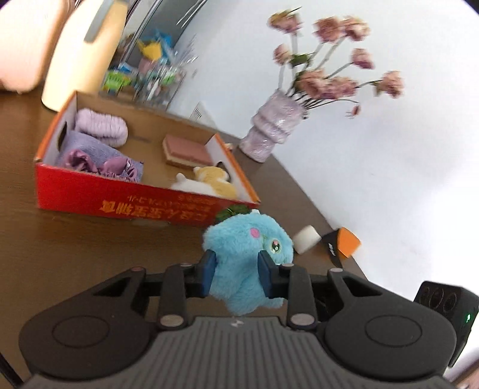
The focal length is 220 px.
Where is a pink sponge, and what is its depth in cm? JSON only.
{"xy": [186, 150], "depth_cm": 43.9}
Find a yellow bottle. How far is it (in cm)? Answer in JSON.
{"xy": [81, 54], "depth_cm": 26.6}
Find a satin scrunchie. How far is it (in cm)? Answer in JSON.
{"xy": [115, 165], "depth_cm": 25.4}
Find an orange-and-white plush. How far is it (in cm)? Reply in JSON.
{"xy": [209, 182], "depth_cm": 36.9}
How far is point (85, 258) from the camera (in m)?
0.20
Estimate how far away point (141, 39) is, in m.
2.04
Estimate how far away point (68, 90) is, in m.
0.30
